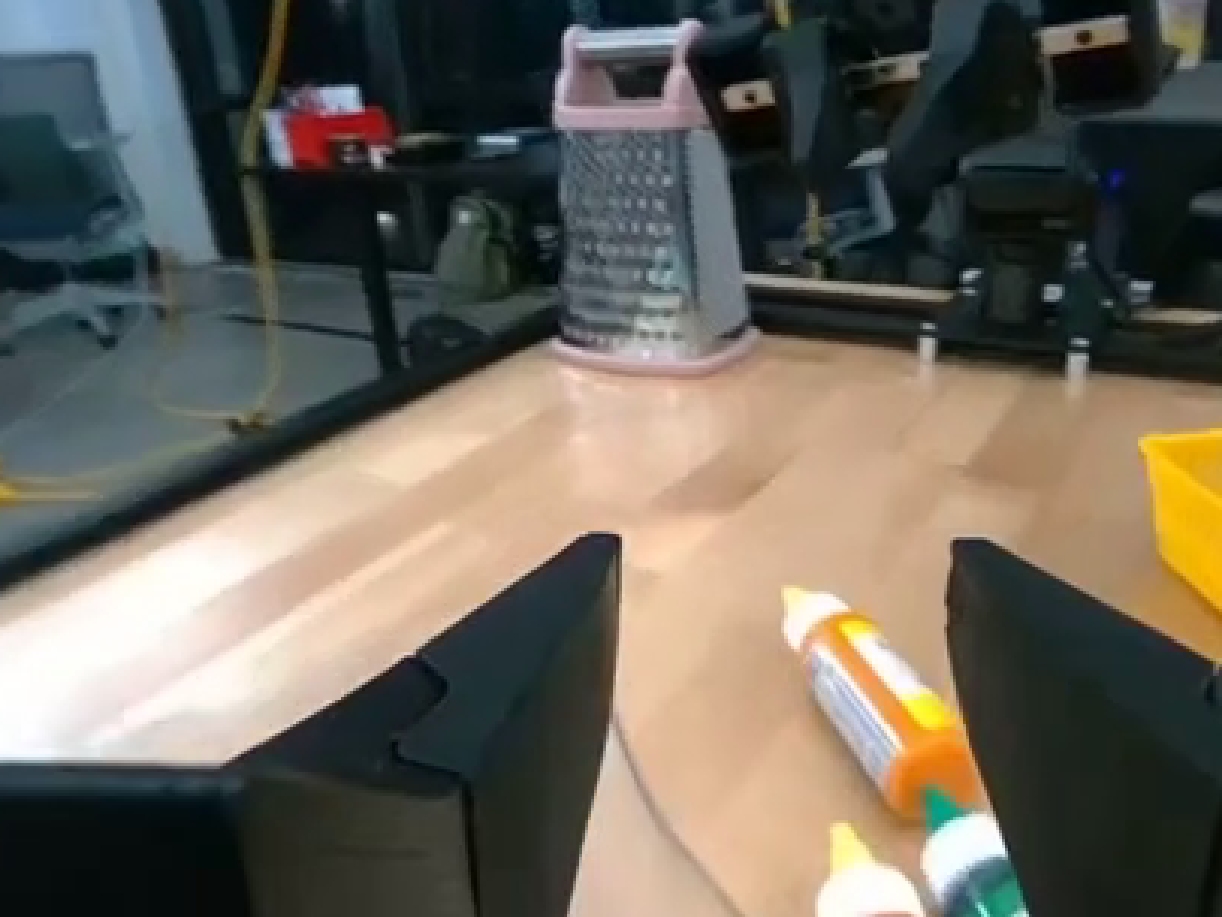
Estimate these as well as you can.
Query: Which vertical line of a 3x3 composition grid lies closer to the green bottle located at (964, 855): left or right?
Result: Right.
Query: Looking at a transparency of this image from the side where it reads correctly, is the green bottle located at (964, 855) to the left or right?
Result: Right.
